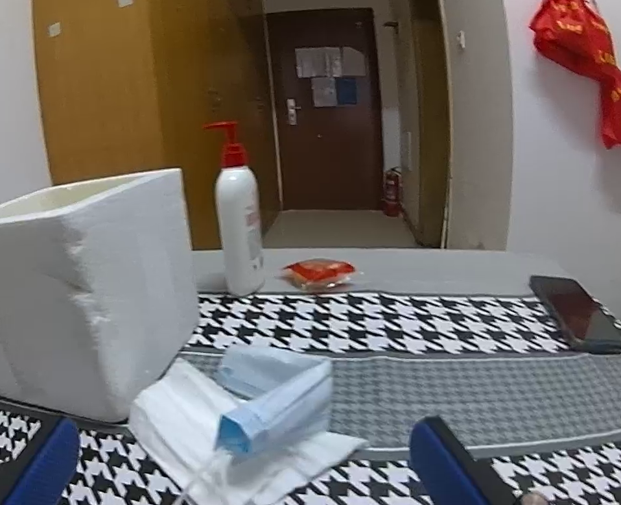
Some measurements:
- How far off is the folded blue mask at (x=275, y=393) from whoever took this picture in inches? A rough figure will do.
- 8 inches.
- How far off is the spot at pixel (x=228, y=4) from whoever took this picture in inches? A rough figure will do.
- 90 inches.
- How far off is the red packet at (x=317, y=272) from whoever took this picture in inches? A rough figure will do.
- 18 inches.
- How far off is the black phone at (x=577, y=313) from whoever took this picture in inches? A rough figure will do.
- 15 inches.
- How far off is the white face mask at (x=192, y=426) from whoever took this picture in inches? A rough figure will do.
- 9 inches.
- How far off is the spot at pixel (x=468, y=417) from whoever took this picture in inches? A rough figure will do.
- 10 inches.
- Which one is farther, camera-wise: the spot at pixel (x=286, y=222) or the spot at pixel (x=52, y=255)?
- The spot at pixel (x=286, y=222).
